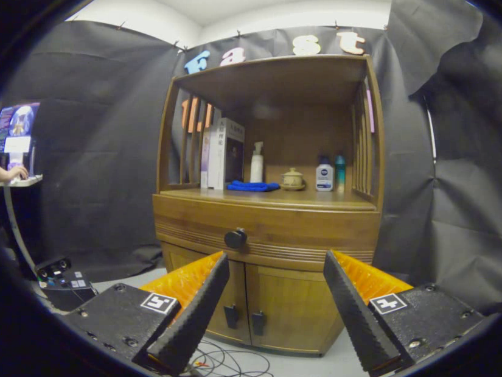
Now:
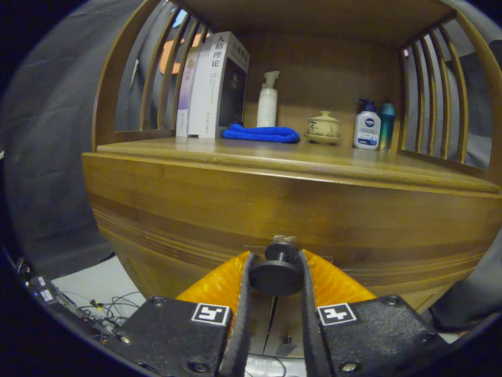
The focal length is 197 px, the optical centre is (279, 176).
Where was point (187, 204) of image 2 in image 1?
[206, 219]
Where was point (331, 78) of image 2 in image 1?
[299, 142]
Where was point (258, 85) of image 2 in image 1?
[251, 152]
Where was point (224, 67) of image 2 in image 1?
[225, 145]
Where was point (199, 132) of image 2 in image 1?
[214, 185]
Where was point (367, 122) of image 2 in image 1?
[322, 172]
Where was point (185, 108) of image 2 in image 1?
[205, 170]
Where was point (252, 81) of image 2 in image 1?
[247, 147]
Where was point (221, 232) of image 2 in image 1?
[219, 230]
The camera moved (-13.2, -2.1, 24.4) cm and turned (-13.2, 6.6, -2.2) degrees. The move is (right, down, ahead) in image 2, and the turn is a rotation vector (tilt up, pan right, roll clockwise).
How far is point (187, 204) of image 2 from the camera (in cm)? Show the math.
Match in image 1: (206, 219)
Lens distortion: too large to triangulate
Estimated depth ≈ 16.3 cm
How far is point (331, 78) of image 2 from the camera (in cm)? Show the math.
Match in image 1: (299, 142)
Lens distortion: too large to triangulate
Estimated depth ≈ 42.9 cm
